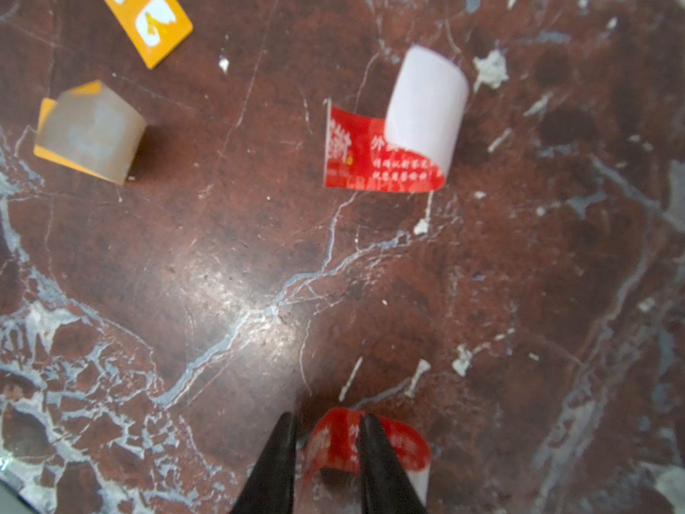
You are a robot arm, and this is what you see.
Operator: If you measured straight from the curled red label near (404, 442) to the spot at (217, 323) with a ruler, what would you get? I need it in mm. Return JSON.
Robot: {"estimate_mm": 72}
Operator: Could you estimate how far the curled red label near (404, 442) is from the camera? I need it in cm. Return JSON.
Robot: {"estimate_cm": 9.4}
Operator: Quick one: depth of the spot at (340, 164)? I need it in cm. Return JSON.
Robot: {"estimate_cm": 8.8}
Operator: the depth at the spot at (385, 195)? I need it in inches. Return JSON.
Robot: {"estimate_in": 3.7}
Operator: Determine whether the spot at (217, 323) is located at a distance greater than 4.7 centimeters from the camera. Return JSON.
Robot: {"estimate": true}
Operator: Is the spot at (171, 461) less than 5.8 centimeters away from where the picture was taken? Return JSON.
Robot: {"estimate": false}
